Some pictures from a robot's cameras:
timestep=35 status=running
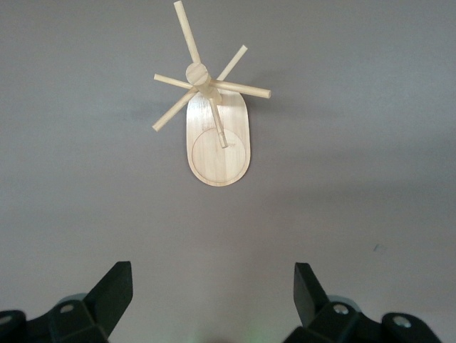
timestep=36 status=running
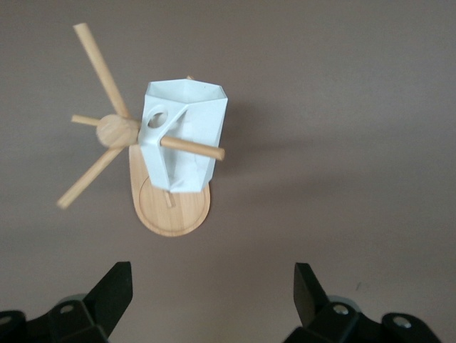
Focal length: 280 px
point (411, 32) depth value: 509 mm.
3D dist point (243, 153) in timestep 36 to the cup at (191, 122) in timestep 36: 281 mm.
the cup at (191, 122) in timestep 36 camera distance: 235 mm.
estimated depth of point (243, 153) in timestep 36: 510 mm.
